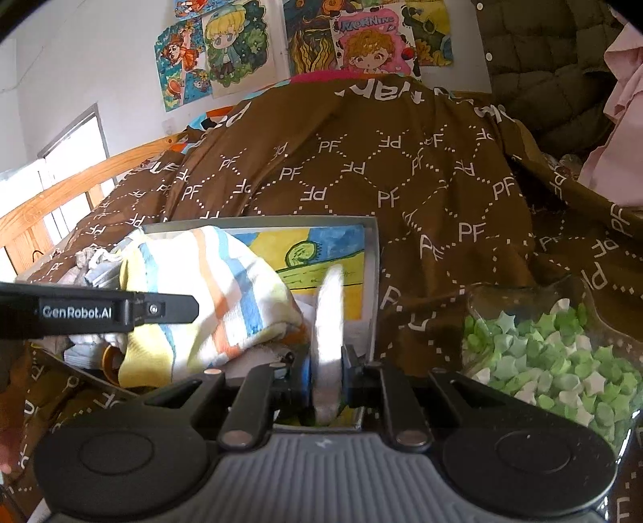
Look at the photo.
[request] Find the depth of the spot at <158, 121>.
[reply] Approx. 99.8 cm.
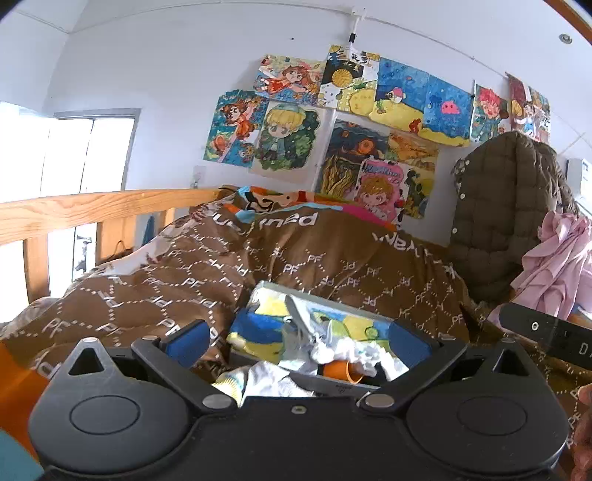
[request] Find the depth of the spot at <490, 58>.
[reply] Approx. 98.5 cm.
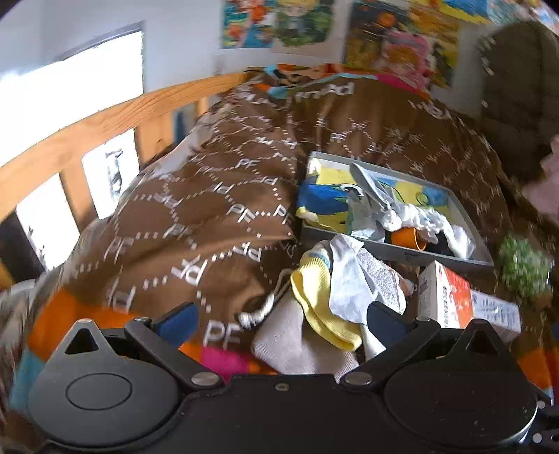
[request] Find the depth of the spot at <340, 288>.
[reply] Approx. 25.8 cm.
